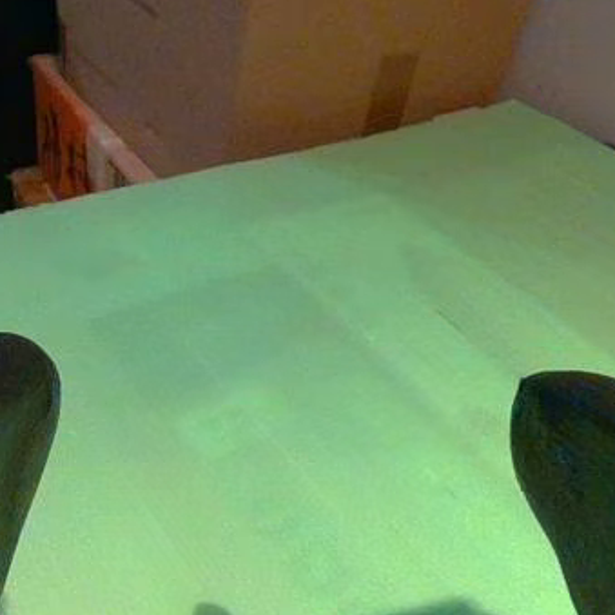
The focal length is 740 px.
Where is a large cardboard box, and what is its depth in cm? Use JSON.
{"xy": [247, 19], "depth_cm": 50.0}
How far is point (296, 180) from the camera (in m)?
0.514
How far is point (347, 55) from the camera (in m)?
0.566
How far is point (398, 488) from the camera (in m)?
0.311
